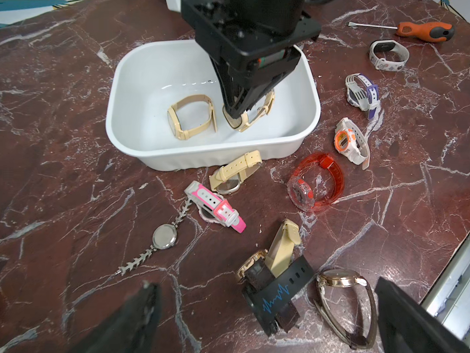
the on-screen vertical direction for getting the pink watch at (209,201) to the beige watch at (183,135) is up
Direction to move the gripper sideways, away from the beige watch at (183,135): right.
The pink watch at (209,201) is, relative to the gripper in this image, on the left.
